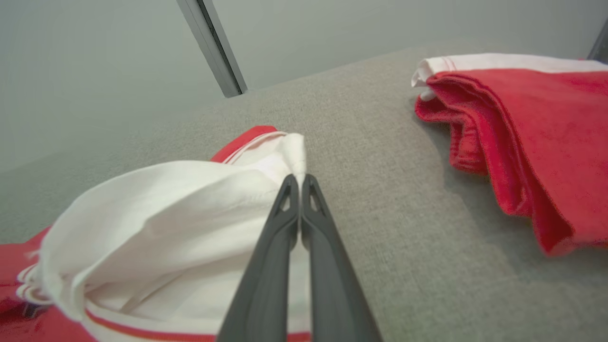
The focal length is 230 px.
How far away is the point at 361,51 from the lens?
578mm

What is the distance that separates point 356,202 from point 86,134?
0.796 meters

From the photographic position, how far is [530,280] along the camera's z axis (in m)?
0.099

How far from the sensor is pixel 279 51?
56.2 centimetres

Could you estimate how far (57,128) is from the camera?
0.600 m

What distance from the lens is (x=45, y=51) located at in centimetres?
48.3

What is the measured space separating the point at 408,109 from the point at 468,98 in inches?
2.70

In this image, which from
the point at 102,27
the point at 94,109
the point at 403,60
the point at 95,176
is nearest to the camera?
the point at 95,176

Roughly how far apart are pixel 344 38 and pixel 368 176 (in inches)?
20.26

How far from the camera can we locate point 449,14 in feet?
1.786

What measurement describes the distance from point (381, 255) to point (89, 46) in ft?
2.326

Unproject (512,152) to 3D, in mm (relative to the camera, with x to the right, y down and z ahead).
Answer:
(93, -7, 100)

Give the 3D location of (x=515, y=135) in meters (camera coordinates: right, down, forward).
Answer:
(0.091, -0.015, 0.097)

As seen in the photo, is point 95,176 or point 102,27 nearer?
point 95,176

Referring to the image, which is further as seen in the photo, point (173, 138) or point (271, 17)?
point (271, 17)

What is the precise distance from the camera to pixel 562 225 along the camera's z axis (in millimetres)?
81

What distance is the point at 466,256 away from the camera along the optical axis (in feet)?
0.363

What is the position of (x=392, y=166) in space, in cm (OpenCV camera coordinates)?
(6.1, -0.2, 15.8)

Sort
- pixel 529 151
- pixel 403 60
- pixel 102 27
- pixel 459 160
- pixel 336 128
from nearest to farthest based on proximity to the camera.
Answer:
pixel 529 151, pixel 459 160, pixel 336 128, pixel 403 60, pixel 102 27

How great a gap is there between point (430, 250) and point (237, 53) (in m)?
0.584

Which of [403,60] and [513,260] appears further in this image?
[403,60]

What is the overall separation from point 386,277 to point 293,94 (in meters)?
0.223

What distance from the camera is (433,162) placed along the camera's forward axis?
0.153 metres
